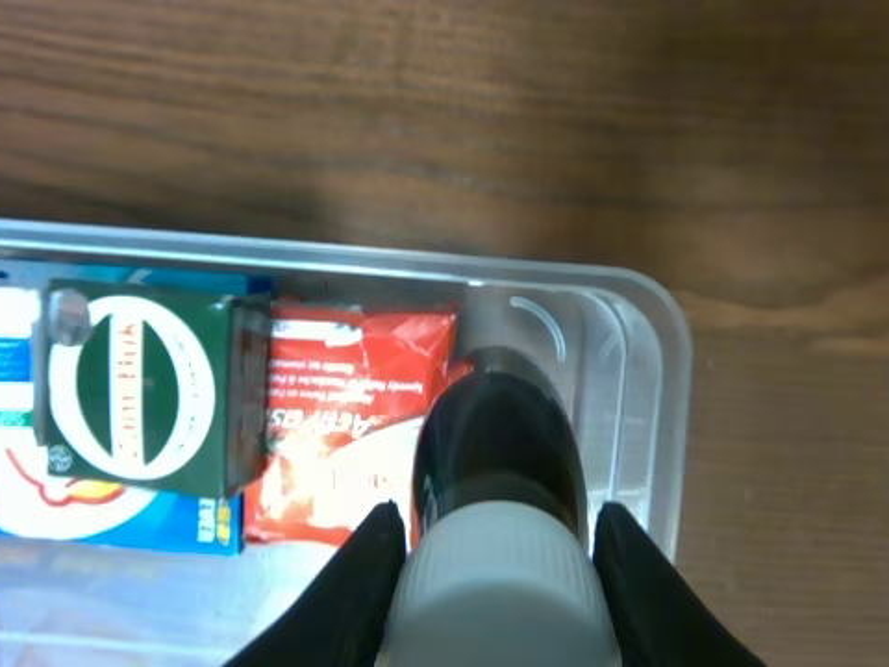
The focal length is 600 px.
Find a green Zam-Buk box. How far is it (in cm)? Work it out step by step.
Pixel: (160, 351)
Edge pixels: (49, 381), (263, 398)
Span in the image = √((263 - 49)² + (398 - 381)²) = 215 px
Physical span ≈ 6.3 cm
Depth = focal length · physical span / span in the image = 600 · 6.3 / 215 = 17.6 cm
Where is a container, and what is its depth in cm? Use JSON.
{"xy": [56, 603], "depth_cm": 25.6}
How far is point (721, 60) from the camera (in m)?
0.224
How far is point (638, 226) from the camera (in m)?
0.232
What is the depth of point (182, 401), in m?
0.180
